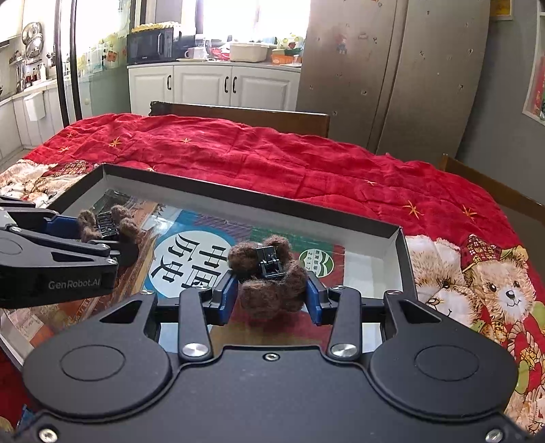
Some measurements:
Query: How far off is the spot at pixel (367, 34) from whoever took this picture? Use millimeters.
Result: Approximately 870 mm.
Query: Range to the spot at pixel (89, 149)? Use millimeters.
Result: Depth: 346 mm.
Query: What depth would a depth sensor at the camera report for the spot at pixel (399, 122)? Use millimeters.
Result: Approximately 1074 mm.
Query: What's the camera's distance to the spot at pixel (238, 390)? Use millimeters.
Result: It's about 43 mm away.
Query: Compare the spot at pixel (360, 305) with the spot at pixel (55, 182): which one is closer to the camera?
Result: That's the spot at pixel (360, 305).
Query: Estimate depth: the spot at pixel (113, 181). Use millimeters.
Result: Roughly 246 mm from the viewpoint.
Query: Q: distance between the spot at pixel (360, 305) and the spot at pixel (238, 390)? Use millimeters.
Result: I'd say 54 mm.
